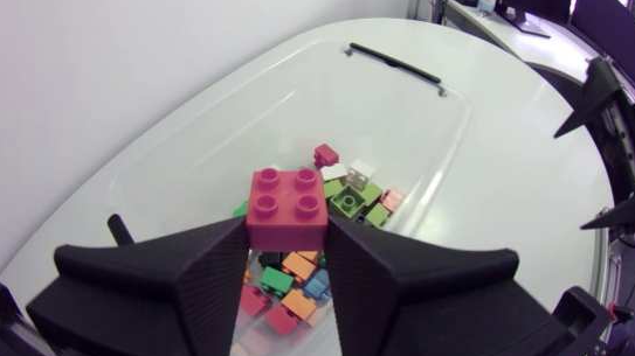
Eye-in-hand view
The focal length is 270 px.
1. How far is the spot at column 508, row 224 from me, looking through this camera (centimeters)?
32.8
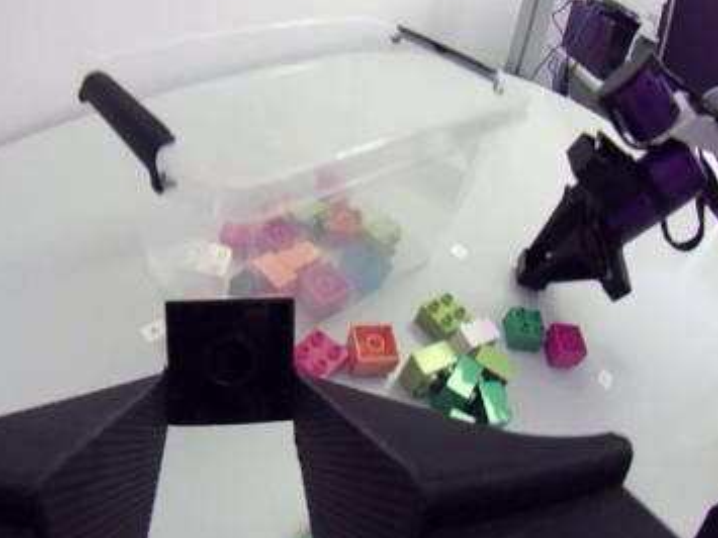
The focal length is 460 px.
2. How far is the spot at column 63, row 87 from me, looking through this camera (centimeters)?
47.2
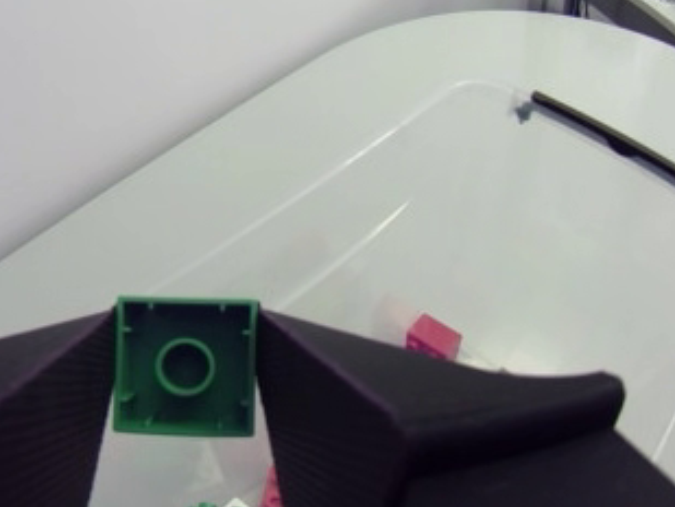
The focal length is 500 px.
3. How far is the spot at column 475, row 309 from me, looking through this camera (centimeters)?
31.0
